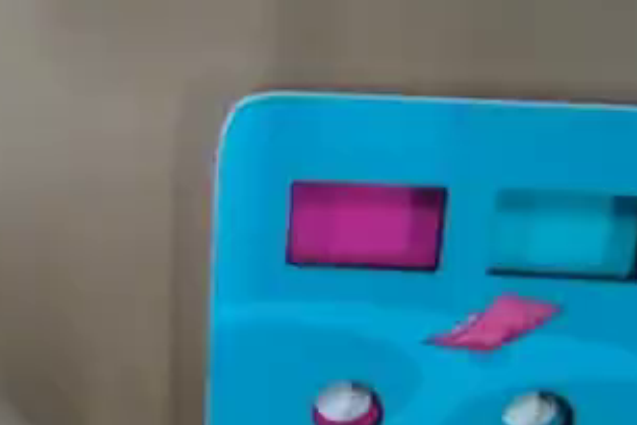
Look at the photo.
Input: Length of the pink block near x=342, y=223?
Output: Roughly 2.3 cm
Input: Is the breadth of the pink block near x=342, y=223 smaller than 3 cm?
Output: Yes
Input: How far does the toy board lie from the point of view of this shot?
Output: Roughly 13.5 cm
